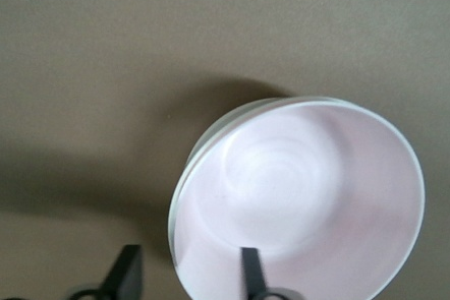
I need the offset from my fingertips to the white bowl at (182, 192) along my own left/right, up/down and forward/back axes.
Left by 0.3 centimeters / up by 4.0 centimeters / back by 0.2 centimeters.
